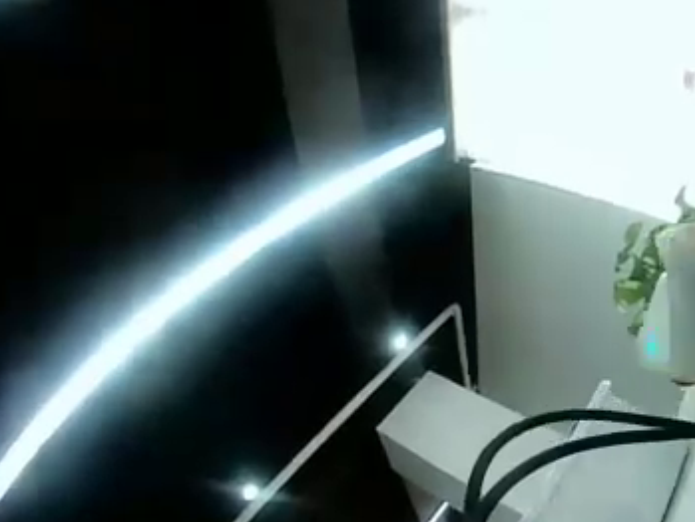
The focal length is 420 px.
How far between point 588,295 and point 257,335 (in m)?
2.412

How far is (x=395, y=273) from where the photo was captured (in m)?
3.259

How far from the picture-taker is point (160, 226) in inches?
80.67

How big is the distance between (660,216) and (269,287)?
2476mm

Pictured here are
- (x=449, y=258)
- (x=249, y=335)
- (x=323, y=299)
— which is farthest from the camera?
(x=449, y=258)

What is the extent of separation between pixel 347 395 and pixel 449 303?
127.7 cm

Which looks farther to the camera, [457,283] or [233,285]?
[457,283]

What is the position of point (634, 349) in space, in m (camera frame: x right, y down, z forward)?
(2.184, 0.620, 2.633)

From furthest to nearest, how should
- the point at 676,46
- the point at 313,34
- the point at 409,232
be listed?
the point at 409,232 > the point at 313,34 > the point at 676,46

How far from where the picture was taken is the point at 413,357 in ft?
12.064

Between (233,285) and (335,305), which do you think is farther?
(335,305)

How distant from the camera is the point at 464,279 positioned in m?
3.838

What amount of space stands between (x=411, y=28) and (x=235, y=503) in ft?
11.770

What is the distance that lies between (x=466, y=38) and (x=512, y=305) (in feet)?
7.589

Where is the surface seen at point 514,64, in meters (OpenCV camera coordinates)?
(0.984, -1.353, 2.429)

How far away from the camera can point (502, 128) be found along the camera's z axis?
9.045ft

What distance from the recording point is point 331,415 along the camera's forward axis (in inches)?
126.03

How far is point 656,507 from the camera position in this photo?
0.500 metres

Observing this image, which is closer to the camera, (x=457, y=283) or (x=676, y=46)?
(x=676, y=46)

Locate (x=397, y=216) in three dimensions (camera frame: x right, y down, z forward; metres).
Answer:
(0.357, -0.332, 3.101)

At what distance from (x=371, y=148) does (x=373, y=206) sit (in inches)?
16.32

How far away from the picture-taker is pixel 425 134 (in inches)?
108.42

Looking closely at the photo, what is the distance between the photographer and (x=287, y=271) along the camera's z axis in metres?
2.673
